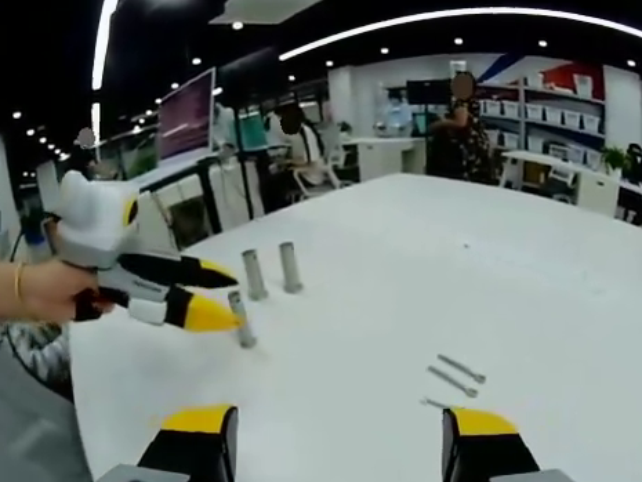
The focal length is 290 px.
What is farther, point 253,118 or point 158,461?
point 253,118

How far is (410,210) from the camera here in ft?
2.221

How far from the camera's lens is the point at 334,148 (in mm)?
2536

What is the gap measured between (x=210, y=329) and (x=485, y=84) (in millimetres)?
5874

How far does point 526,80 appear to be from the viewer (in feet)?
11.620

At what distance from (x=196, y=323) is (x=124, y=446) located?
0.457 ft

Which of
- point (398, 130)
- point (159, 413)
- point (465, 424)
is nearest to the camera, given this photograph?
point (465, 424)

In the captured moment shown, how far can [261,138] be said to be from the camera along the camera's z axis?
1.951m

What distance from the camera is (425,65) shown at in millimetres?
4838

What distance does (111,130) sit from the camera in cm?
414.5

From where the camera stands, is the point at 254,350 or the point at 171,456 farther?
the point at 254,350

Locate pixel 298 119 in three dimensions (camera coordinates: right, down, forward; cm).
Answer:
(-18.2, -99.9, 224.7)

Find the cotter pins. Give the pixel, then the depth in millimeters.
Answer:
(470, 391), 199 millimeters

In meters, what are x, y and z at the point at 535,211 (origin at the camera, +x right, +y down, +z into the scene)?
(0.577, -0.101, 0.641)

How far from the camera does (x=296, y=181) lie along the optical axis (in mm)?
2515

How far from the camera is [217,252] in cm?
55.7

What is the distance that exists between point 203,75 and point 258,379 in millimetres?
777

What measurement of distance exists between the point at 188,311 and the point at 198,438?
5.16 inches
